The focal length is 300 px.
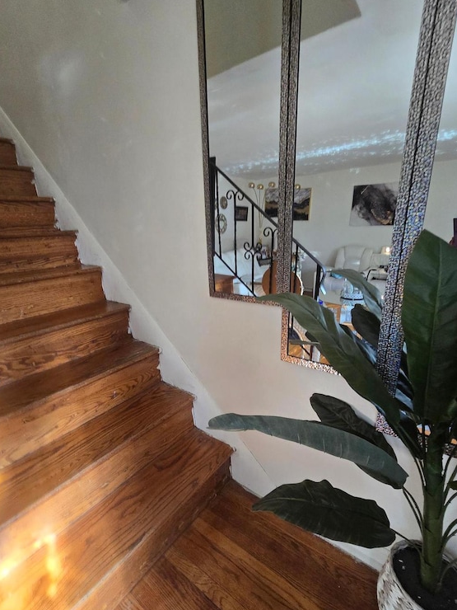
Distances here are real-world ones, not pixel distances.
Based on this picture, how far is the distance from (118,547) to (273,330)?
3.11 feet

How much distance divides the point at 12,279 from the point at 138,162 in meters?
0.83

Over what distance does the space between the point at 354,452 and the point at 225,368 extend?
86 cm

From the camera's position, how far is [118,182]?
148 centimetres

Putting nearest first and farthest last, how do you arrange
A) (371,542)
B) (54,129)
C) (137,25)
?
(371,542), (137,25), (54,129)

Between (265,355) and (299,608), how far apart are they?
87 cm

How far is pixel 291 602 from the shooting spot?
3.25 ft

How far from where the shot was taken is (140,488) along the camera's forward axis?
46.6 inches

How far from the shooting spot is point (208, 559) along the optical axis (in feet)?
3.66

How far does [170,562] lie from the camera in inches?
43.4

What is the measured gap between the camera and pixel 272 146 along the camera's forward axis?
0.98 m

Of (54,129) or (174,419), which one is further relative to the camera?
(54,129)

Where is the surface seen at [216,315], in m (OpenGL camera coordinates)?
(-0.05, -0.05, -1.30)

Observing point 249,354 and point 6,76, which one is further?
point 6,76

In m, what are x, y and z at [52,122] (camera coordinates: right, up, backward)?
(-1.02, 1.05, -1.73)

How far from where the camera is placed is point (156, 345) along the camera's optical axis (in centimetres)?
158

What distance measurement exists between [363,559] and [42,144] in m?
2.70

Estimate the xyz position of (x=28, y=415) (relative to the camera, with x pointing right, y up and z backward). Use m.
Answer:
(-0.76, -0.42, -1.08)

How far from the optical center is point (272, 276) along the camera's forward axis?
3.54 feet

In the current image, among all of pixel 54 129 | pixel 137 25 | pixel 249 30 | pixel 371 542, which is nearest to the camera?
pixel 371 542

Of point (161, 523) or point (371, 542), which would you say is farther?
point (161, 523)

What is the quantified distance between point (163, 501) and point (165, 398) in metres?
0.46

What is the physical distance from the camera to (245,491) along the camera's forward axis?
1.42 m
